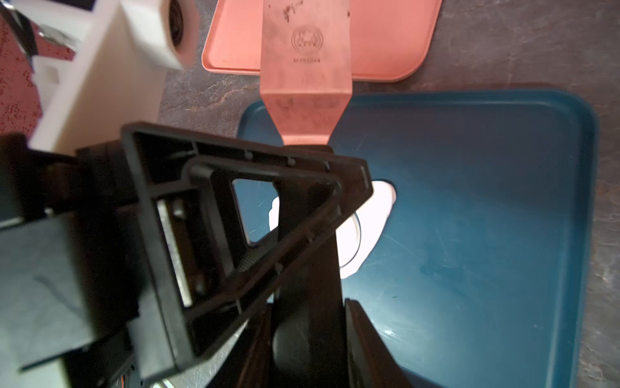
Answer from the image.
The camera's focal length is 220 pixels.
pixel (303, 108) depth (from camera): 117 mm
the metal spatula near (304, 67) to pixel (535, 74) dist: 236 mm
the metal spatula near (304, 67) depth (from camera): 112 mm
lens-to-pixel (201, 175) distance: 66 mm
